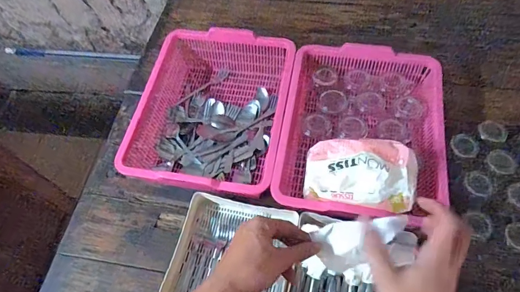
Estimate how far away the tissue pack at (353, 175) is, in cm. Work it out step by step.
Opposite edges: (305, 165), (417, 181)
Real size ≈ 19.5 cm
Size in the image = sqrt((417 - 305)^2 + (181 - 165)^2) = 113 px
Focal length ≈ 370 px
Depth = focal length * real size / size in the image = 370 * 19.5 / 113 = 63.8 cm
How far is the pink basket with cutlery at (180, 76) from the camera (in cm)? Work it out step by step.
Opposite edges: (220, 27), (189, 188)
Real size ≈ 37.0 cm
Size in the image = sqrt((220 - 189)^2 + (188 - 27)^2) = 164 px
Depth = focal length * real size / size in the image = 370 * 37.0 / 164 = 83.5 cm
